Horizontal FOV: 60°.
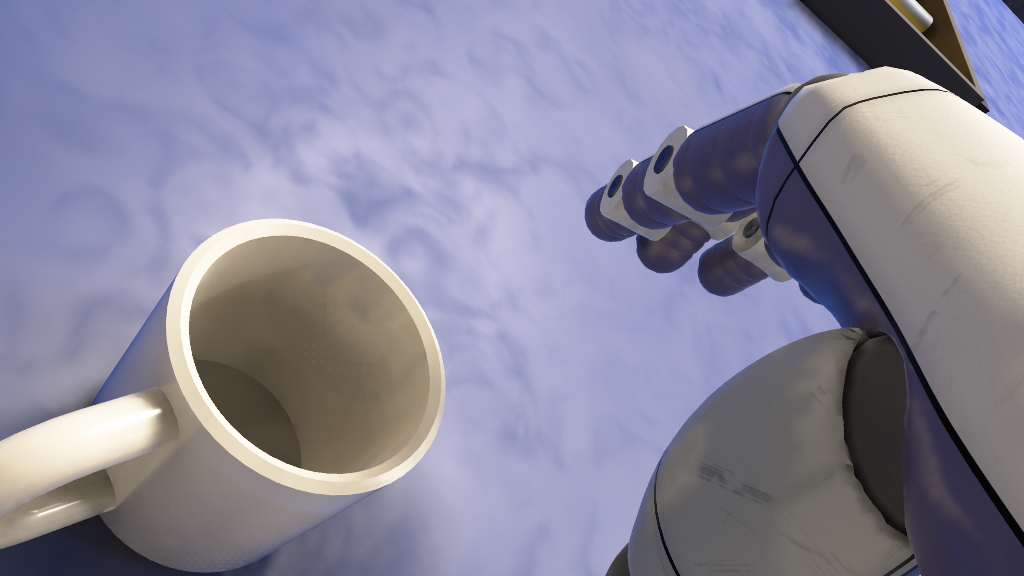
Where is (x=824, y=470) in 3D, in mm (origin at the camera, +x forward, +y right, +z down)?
(93, 33, 19)

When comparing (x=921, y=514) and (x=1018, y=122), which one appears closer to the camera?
(x=921, y=514)

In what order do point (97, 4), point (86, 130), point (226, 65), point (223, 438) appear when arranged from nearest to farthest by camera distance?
point (223, 438) < point (86, 130) < point (97, 4) < point (226, 65)

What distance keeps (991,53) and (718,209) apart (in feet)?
3.83

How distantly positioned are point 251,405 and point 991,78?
1.09 m

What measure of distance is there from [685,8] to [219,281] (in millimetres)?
443

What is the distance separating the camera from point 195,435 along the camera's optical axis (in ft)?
0.51

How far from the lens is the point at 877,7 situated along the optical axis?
71.7 centimetres

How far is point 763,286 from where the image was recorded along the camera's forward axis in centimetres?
44.0

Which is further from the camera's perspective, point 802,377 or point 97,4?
point 97,4

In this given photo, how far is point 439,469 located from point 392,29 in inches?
7.20

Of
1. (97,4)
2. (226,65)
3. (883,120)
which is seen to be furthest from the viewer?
(226,65)

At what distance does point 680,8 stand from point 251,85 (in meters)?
0.34

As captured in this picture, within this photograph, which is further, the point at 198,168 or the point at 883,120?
the point at 198,168

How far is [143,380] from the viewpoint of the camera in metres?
0.16

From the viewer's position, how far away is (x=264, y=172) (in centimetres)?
27.3

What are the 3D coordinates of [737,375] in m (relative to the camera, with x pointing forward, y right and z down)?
(0.108, 0.027, 0.011)

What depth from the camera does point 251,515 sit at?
0.17 metres

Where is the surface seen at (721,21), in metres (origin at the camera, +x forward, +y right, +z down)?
(0.587, 0.138, -0.176)

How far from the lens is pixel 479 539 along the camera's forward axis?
0.26 metres

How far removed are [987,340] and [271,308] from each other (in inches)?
6.34

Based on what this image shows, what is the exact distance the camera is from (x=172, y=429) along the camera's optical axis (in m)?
0.16

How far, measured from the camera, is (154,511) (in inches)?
6.96
